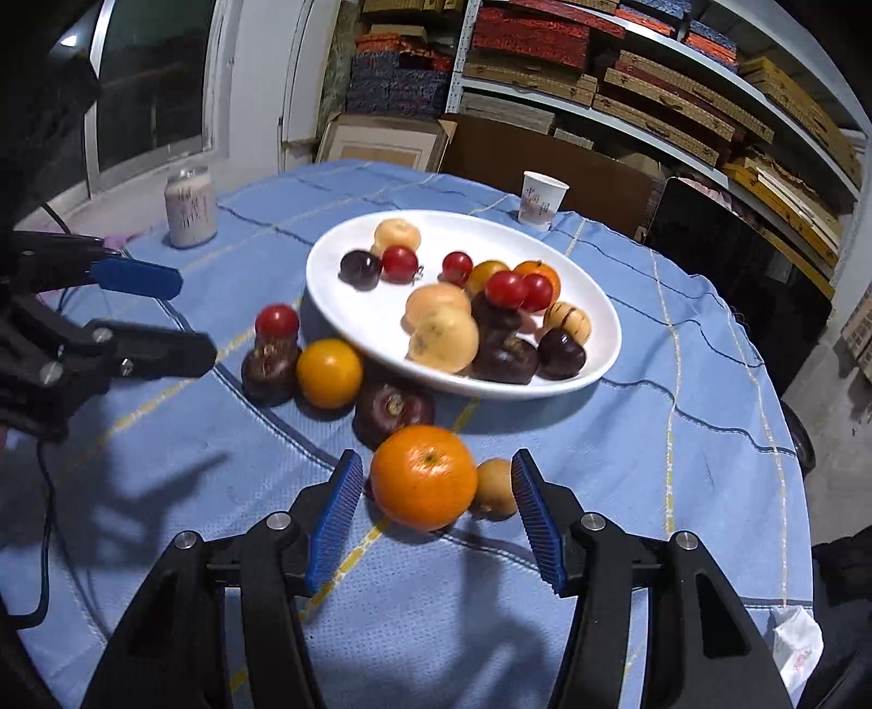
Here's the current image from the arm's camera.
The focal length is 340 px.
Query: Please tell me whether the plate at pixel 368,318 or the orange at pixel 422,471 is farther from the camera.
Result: the plate
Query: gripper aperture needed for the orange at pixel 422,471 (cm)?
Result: about 4 centimetres
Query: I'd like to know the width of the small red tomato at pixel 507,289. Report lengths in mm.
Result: about 29 millimetres
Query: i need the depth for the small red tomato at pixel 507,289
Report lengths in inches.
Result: about 9 inches
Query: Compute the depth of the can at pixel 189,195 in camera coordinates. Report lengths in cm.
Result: about 26 centimetres
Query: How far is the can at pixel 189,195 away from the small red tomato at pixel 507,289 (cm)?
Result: about 35 centimetres
